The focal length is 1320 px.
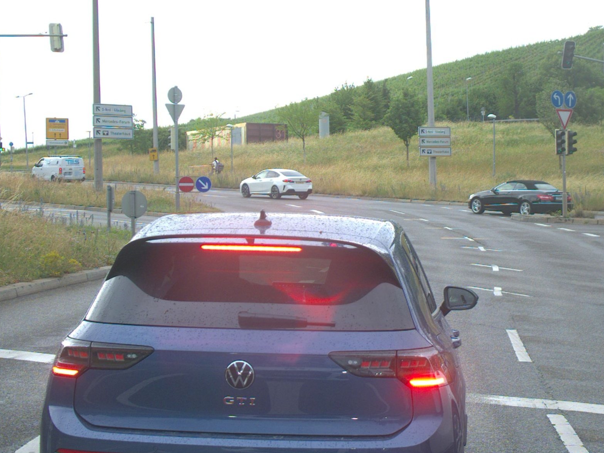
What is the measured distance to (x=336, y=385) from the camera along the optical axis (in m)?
4.84

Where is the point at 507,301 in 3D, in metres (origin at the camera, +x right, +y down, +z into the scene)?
(2.99, 1.08, 19.10)

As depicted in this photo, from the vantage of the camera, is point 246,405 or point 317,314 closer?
point 246,405

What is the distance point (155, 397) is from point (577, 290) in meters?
17.2

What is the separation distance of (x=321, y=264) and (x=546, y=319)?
12.2 m

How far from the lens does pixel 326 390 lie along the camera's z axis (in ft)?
15.9

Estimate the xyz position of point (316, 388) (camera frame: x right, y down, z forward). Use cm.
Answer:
(5, 59, 485)

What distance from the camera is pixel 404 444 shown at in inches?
191

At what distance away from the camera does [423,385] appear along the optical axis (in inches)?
192

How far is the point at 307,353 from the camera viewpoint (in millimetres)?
4858

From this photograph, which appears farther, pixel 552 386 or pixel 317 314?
pixel 552 386

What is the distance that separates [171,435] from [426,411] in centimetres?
95

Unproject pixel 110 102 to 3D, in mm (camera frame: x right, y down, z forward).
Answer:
(-8495, -5443, 58465)

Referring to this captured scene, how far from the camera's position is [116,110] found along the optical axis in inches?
2312

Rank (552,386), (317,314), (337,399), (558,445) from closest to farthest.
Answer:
(337,399), (317,314), (558,445), (552,386)

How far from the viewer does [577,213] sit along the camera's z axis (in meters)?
44.3

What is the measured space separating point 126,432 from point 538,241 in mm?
29024

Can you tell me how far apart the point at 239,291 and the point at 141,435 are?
1.10 meters

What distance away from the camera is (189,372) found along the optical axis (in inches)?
193

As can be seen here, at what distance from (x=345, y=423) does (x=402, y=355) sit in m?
0.33

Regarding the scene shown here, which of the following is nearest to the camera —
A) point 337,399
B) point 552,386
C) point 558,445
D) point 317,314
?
point 337,399

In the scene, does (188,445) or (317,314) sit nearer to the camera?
(188,445)

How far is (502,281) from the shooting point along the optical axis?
22654 mm
